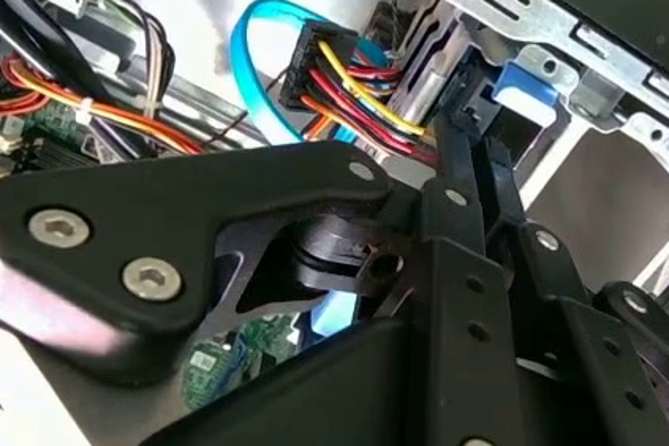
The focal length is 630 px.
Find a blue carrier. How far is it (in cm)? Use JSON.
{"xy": [521, 87], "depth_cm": 15.6}
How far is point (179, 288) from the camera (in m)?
0.07
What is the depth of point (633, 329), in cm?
11.2
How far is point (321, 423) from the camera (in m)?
0.07
